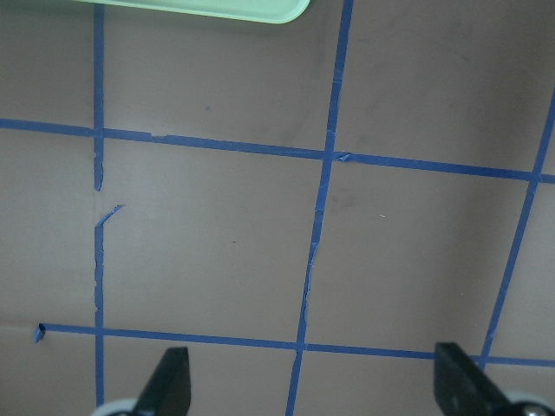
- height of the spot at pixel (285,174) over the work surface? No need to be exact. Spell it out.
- zero millimetres
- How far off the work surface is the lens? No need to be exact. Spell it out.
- four hundred thirty-five millimetres
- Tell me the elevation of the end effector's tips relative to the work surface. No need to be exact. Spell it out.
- two hundred ninety-six millimetres
